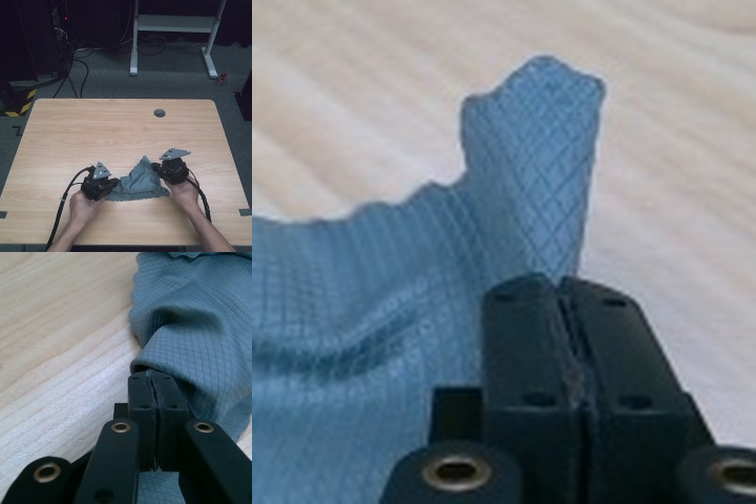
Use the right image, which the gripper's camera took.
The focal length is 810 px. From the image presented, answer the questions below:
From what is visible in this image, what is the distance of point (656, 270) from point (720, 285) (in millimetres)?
13

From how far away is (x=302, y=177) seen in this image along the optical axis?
0.186 m

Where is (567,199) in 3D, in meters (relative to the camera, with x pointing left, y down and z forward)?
(-0.010, -0.008, 0.126)

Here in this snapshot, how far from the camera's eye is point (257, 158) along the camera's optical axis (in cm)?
18.9

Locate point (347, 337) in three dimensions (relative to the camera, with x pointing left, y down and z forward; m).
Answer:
(0.023, 0.013, 0.119)

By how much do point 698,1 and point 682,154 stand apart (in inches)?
2.16

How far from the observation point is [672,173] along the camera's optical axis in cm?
18.8

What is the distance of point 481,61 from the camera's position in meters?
0.209

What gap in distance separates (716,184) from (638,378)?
4.48 inches

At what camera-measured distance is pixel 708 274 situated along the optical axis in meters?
0.173

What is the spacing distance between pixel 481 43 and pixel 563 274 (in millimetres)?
108

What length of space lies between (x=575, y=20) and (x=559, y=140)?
96 mm

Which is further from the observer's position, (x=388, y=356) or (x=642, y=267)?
(x=642, y=267)

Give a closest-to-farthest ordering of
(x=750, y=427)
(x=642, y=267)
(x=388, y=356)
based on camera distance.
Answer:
1. (x=388, y=356)
2. (x=750, y=427)
3. (x=642, y=267)

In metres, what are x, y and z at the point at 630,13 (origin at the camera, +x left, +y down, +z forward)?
(-0.033, -0.062, 0.220)

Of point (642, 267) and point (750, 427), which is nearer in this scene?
point (750, 427)

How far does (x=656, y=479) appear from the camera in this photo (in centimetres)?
7.6

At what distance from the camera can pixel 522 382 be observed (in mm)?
80

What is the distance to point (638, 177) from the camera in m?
0.188

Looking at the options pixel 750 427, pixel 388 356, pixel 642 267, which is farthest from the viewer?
pixel 642 267

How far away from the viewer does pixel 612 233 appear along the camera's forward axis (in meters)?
0.178

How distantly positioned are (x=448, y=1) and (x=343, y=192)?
68 millimetres
